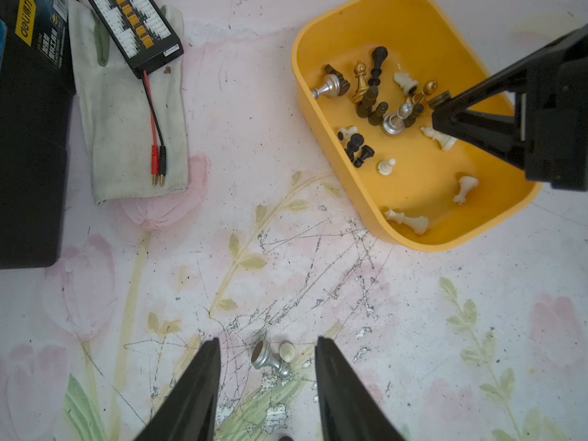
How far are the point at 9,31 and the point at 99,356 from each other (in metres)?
0.30

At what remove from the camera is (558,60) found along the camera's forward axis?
147 millimetres

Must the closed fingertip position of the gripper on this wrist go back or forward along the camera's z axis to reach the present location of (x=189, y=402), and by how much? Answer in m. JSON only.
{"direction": "back", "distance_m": 0.032}

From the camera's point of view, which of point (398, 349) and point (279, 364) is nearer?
point (279, 364)

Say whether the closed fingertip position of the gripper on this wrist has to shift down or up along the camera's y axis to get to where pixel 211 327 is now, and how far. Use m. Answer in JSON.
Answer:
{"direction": "down", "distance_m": 0.058}

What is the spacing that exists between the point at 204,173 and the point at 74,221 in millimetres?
159

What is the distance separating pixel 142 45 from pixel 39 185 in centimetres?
18.8

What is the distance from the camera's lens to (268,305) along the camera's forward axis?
0.870 ft

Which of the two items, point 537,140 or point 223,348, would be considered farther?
point 223,348

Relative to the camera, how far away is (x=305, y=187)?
0.951ft

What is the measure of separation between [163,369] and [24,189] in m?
0.21

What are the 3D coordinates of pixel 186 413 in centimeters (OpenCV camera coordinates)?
(-2.7, 4.6, 6.1)

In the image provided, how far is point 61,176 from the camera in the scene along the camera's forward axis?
0.841ft

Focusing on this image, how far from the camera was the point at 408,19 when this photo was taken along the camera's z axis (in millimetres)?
285

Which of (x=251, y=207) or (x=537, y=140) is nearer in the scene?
(x=537, y=140)

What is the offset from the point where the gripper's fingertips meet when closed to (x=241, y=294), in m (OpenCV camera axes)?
(-0.048, 0.026, 0.169)

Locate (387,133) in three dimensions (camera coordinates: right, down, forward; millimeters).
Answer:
(108, -96, 301)

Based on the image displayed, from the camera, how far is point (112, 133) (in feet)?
0.84

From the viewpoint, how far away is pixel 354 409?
65 millimetres

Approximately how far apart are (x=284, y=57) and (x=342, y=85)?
0.288 ft

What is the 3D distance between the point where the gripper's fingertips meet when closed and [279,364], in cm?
17.4

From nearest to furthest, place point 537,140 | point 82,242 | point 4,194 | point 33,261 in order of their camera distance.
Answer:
point 537,140, point 4,194, point 33,261, point 82,242

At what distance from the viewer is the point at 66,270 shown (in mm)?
252

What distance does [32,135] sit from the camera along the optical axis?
217 mm

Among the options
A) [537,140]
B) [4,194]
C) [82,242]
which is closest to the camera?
[537,140]

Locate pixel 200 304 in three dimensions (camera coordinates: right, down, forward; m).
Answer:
(-0.103, 0.085, 0.259)

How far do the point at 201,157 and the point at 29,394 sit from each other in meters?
0.29
